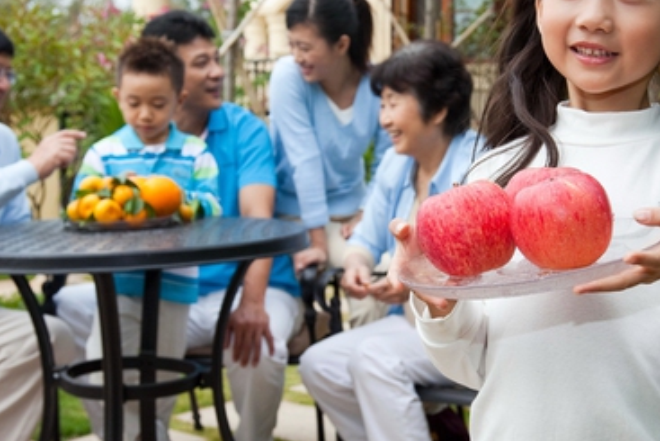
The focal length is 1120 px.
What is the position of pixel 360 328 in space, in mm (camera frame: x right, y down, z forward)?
(90, 314, 3277)

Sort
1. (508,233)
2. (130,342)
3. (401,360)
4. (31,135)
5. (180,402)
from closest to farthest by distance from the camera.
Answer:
(508,233) < (401,360) < (130,342) < (180,402) < (31,135)

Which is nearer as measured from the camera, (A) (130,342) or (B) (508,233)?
(B) (508,233)

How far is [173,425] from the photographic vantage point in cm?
435

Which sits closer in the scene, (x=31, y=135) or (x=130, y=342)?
(x=130, y=342)

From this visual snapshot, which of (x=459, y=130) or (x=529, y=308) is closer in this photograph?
(x=529, y=308)

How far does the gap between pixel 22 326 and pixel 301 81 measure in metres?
1.22

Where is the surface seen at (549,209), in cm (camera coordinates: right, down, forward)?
(24, -1, 123)

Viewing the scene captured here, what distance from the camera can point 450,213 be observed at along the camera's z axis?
130 centimetres

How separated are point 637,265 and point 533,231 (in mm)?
159

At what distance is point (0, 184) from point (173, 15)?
0.95m

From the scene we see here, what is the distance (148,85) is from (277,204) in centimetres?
79

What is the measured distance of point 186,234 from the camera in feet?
9.54

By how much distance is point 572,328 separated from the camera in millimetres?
1380

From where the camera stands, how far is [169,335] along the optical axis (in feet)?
11.5

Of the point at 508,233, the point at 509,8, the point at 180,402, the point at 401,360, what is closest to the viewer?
the point at 508,233

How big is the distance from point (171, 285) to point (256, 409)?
0.46m

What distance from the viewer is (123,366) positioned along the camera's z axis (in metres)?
3.06

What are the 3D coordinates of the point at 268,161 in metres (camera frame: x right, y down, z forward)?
(-0.20, -0.20, 3.79)

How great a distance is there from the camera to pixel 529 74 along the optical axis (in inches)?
64.2

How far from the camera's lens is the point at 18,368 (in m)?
3.25

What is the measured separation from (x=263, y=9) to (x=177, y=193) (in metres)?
10.1

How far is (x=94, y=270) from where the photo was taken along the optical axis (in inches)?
103
